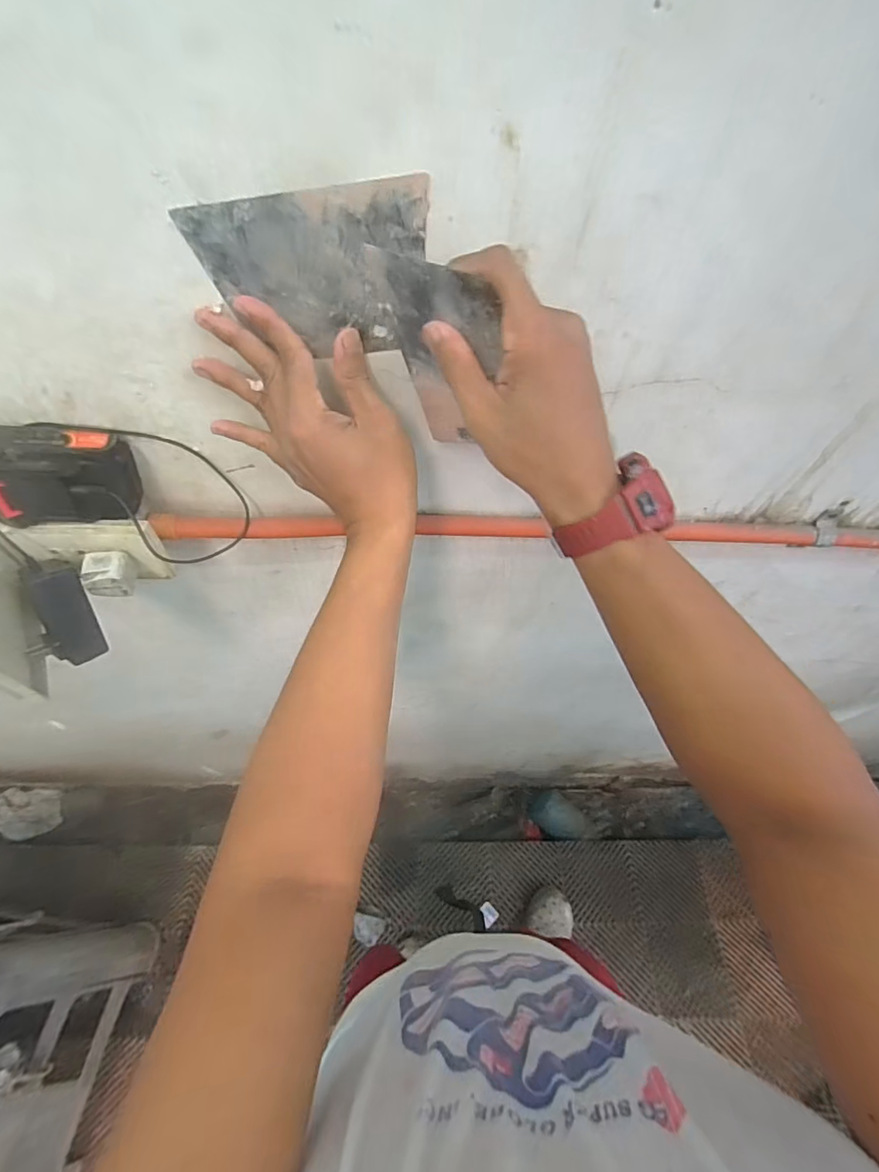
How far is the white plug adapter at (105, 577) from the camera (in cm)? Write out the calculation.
Endpoints: (79, 574), (137, 574)
Physical size ≈ 5.2 cm
Apparent size = 137 - 79 = 58 px
Focal length ≈ 520 px
Depth = focal length * physical size / apparent size = 520 * 5.2 / 58 = 46.6 cm
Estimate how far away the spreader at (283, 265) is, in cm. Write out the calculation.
Endpoints: (170, 217), (429, 179)
Physical size ≈ 16.7 cm
Apparent size = sqrt((429 - 170)^2 + (217 - 179)^2) = 262 px
Depth = focal length * physical size / apparent size = 520 * 16.7 / 262 = 33.1 cm
